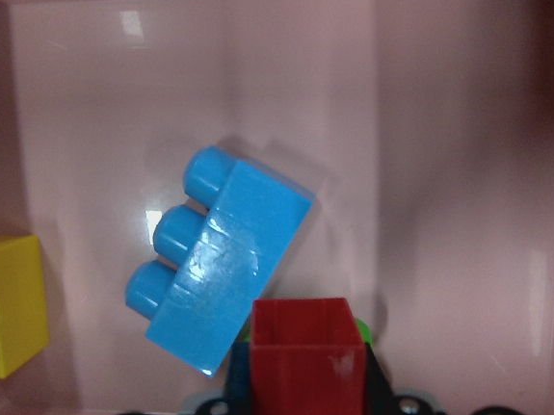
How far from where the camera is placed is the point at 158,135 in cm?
23.0

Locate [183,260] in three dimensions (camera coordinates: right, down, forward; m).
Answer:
(-0.043, 0.024, 0.204)

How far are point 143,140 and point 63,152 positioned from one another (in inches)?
1.74

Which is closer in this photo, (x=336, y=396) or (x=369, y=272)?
(x=336, y=396)

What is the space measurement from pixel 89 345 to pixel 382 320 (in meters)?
0.163

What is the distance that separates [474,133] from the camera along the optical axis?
0.721ft

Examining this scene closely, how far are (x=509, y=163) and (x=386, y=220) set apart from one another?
0.064 metres

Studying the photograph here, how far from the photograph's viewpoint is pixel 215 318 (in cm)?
20.6

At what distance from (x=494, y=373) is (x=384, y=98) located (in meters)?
0.154

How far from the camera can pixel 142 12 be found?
0.222 meters

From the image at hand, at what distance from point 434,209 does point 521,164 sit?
1.83 inches

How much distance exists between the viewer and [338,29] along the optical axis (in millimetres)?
217

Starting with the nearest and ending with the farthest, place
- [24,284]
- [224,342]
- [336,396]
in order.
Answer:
[336,396] → [224,342] → [24,284]

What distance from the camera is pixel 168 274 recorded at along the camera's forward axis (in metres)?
0.216

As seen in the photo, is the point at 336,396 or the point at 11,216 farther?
the point at 11,216

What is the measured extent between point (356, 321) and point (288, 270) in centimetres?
4.3

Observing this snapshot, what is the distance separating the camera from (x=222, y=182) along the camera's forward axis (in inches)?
7.84

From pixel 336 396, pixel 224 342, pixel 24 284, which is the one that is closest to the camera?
pixel 336 396

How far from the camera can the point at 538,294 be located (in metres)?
0.228

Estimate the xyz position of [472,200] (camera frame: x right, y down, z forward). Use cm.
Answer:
(9.7, -0.3, 22.4)

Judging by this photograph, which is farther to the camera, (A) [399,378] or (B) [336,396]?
(A) [399,378]

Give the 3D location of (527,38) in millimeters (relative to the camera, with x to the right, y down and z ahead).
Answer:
(118, -80, 212)

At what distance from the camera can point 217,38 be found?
0.726ft
